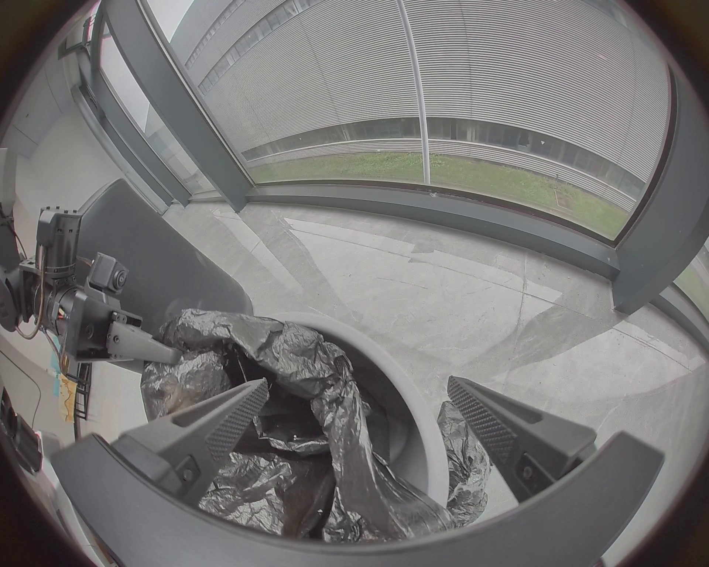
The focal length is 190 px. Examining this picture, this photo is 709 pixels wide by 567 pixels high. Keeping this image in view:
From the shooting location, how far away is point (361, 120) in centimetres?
39.6

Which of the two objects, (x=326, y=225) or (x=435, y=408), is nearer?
(x=435, y=408)

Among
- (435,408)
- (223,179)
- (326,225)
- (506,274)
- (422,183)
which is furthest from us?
(223,179)

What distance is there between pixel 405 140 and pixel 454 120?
0.13 m

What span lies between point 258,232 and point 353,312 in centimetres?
53.3

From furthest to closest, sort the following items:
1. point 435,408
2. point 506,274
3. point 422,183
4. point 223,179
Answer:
point 223,179 > point 422,183 > point 506,274 > point 435,408

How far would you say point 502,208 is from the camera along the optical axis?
14.69 inches

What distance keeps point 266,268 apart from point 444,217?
0.52 m

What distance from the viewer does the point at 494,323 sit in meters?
0.31

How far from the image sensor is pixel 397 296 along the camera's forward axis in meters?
0.39

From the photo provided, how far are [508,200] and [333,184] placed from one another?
53.2cm

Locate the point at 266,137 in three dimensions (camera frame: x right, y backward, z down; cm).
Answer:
(-32.0, -56.6, -54.3)

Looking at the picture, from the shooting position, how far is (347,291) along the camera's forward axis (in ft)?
1.42

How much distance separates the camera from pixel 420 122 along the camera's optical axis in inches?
13.29

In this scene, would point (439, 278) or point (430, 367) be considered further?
point (439, 278)

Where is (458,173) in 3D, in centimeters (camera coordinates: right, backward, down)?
(25.8, -39.4, -27.0)

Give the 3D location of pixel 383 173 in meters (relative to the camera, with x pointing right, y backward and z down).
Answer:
(0.087, -0.509, -0.322)

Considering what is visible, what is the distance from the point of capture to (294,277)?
0.51m

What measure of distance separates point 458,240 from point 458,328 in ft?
0.70

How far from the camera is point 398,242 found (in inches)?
18.23

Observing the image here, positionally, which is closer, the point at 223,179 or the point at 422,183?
the point at 422,183

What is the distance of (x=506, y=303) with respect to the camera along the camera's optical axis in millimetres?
314

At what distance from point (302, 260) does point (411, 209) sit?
1.066 ft
